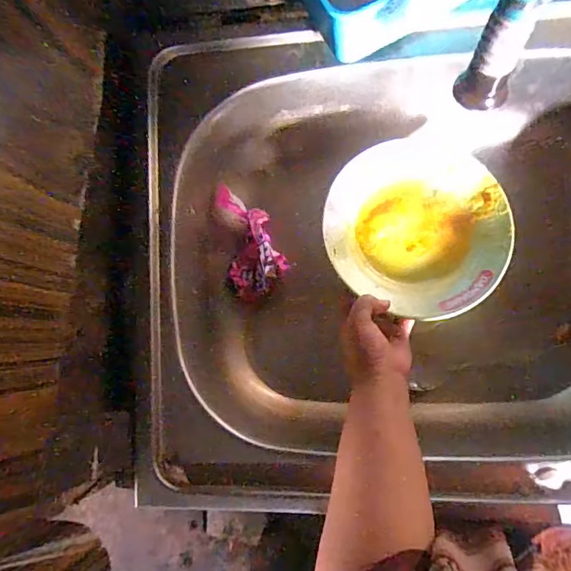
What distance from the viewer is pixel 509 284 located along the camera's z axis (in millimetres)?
623

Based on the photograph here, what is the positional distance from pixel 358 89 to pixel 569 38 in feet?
0.731

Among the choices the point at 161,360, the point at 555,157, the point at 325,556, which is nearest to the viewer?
the point at 325,556

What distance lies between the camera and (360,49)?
0.460 m

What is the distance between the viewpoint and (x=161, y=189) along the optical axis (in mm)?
520

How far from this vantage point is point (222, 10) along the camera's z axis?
1.686 feet

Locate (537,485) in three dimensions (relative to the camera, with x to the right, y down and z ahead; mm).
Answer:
(233, 185, 446)

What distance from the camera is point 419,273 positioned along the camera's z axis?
1.758 ft

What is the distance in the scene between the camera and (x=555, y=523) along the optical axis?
43.5 centimetres

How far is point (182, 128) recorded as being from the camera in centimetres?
52.9

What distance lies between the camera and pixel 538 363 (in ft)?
1.932

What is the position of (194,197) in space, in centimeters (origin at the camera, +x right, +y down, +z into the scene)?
(-10.6, -10.2, 55.9)

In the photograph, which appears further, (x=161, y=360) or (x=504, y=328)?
(x=504, y=328)

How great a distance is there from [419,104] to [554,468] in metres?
0.422

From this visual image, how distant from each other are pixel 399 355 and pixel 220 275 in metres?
0.243

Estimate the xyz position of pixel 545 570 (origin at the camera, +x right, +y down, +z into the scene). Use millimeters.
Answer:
(213, 234, 397)

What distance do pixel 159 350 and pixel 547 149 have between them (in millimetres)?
501

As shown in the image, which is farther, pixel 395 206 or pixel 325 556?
pixel 395 206

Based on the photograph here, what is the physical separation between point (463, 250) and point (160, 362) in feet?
1.152

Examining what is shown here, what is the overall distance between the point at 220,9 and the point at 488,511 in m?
0.562

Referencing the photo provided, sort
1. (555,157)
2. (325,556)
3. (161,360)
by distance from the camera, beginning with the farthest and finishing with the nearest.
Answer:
1. (555,157)
2. (161,360)
3. (325,556)

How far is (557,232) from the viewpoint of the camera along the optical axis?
0.587 metres

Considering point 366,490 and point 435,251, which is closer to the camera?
point 366,490
